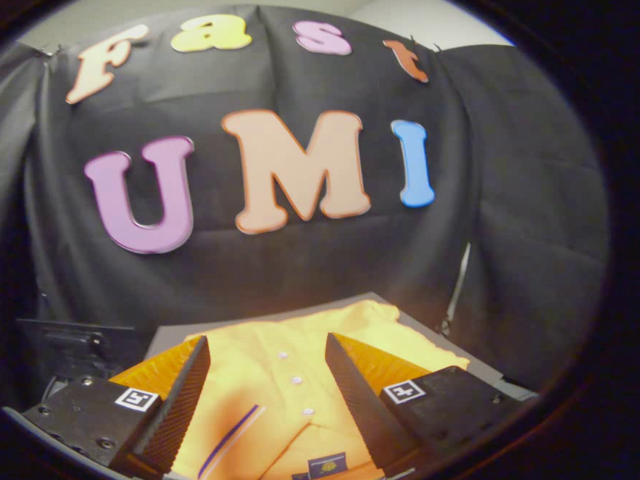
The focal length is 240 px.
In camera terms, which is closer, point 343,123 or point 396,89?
point 343,123

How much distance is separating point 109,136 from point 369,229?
28.30 inches

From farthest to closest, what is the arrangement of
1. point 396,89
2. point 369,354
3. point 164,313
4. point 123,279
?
1. point 396,89
2. point 164,313
3. point 123,279
4. point 369,354

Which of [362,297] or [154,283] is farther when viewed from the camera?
[154,283]

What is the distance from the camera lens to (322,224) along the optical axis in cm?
55.6

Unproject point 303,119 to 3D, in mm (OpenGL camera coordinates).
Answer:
(-24, 320, -484)

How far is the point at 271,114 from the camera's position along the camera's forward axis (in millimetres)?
442

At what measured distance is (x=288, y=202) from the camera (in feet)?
1.673

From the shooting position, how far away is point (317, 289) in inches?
23.95

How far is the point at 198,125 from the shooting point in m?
0.413

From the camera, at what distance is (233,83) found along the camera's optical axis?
41.8cm

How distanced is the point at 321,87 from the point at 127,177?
541mm

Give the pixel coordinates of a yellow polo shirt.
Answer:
(277, 378)

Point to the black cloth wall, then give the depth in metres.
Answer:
(263, 262), 0.544 metres

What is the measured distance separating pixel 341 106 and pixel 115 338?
0.750 meters

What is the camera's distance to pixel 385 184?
0.591 m

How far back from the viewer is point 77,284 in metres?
0.384

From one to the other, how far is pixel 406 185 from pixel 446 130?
334mm

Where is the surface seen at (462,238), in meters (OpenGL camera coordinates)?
(0.541, 0.006, -0.773)
